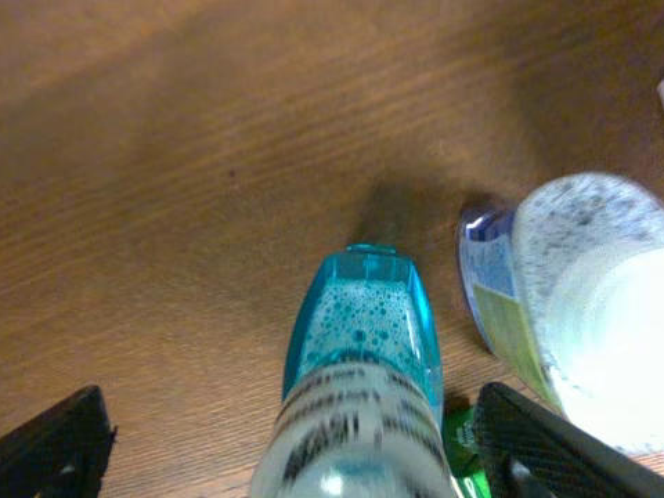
[request] Which is closest to the camera between the spot at 3,358 and the spot at 639,44?
[reply] the spot at 639,44
[request] Which is closest to the camera between the spot at 195,306 and the spot at 663,406?
[reply] the spot at 663,406
[request] Which is closest to the camera between the spot at 656,233 and the spot at 57,107?
[reply] the spot at 656,233
[request] So how far away from us is the spot at 382,166 in this picture?
[reply] around 0.238 m
[request] How far is the spot at 639,44 to the spot at 656,233?
[reply] around 0.150 m
